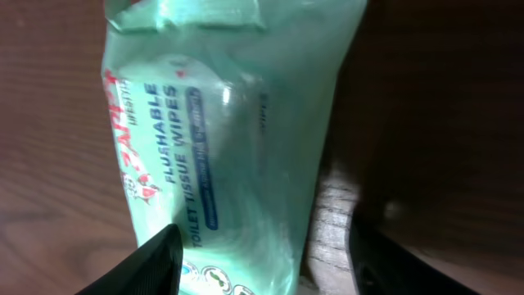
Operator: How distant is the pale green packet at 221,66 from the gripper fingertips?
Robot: About 2.5 in.
